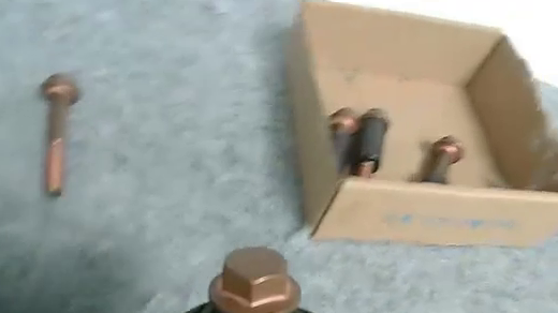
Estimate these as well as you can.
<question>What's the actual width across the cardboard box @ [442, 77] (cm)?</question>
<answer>16.4 centimetres</answer>
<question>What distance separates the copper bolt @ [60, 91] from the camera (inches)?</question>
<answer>10.9 inches</answer>
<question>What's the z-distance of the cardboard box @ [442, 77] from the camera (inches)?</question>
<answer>15.0 inches</answer>
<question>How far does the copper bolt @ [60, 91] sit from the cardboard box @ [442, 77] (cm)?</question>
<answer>27.6 centimetres</answer>
